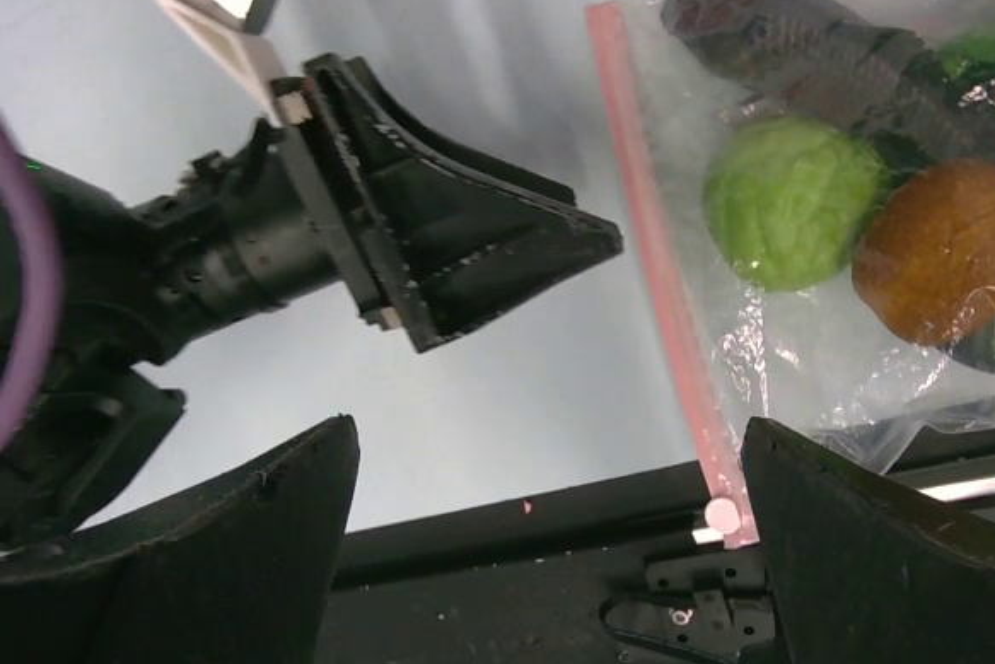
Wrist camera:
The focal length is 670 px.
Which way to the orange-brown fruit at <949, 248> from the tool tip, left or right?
right
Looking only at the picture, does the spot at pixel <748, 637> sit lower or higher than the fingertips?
lower
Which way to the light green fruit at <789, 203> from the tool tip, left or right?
right
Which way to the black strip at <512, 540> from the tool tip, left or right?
left
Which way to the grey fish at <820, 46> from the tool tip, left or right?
right
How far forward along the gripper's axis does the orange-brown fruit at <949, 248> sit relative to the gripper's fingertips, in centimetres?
9.4 cm
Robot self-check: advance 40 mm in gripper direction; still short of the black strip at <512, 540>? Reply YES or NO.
YES
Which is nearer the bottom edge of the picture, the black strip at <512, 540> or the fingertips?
the black strip at <512, 540>
